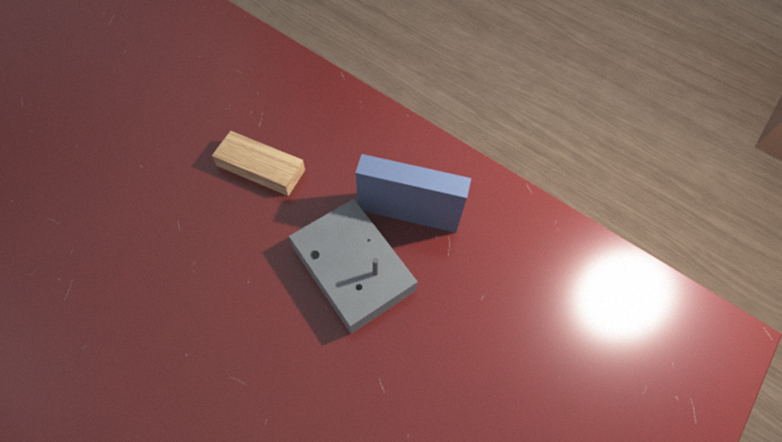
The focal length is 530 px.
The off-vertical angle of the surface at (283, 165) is 90 deg.
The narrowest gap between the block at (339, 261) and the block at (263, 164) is 74 mm.
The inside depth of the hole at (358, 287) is 14 mm.
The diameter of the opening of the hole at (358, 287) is 9 mm.
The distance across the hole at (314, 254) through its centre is 13 mm.
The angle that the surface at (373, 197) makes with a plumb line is 0 deg.
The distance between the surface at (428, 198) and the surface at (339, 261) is 141 mm.
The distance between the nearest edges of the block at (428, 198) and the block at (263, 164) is 96 mm.
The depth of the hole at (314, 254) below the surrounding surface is 9 mm.
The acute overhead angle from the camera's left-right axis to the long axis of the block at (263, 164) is 24 deg.
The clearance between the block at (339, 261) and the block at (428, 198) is 4 mm.
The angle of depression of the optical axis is 62 deg.
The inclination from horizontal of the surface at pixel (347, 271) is 0 deg.
